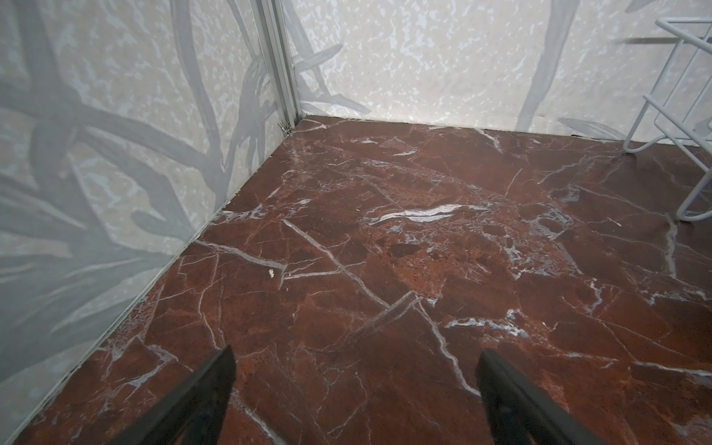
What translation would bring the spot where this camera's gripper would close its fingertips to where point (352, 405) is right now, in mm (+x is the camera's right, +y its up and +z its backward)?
(-1, -55, -59)

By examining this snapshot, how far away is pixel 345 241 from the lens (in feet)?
0.791

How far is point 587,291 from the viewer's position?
19.4 centimetres

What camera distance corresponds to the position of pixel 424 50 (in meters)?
0.364

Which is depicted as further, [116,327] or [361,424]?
[116,327]

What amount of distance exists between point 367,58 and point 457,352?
0.394m

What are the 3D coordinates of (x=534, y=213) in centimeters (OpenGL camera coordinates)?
(18.1, 0.8, -25.2)

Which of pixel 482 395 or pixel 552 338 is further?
pixel 552 338

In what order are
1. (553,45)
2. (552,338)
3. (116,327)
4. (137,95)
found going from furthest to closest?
(553,45) → (137,95) → (116,327) → (552,338)

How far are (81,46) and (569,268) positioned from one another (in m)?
0.436

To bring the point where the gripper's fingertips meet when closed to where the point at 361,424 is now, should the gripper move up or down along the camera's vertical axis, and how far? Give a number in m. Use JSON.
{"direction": "down", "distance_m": 0.061}

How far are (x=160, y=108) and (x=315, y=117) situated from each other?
0.721ft

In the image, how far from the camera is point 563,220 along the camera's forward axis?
0.799 ft

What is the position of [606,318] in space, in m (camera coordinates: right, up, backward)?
(0.182, -0.065, -0.180)

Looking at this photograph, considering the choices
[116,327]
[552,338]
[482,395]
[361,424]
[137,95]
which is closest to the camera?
[482,395]

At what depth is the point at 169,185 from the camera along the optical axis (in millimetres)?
290

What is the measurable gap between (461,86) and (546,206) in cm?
21.9

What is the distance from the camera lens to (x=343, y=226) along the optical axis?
25.4 cm

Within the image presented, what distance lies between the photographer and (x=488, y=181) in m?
0.289

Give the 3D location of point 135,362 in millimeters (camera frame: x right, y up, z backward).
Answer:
(-159, -95, -180)

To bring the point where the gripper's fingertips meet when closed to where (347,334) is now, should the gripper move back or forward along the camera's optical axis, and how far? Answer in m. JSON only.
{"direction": "forward", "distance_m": 0.088}

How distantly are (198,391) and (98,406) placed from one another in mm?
162

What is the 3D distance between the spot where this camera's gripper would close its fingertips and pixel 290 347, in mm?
102

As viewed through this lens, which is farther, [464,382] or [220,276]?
[220,276]

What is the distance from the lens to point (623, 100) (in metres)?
0.333

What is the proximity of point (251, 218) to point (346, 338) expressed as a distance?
162 millimetres

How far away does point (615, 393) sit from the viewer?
0.494 feet
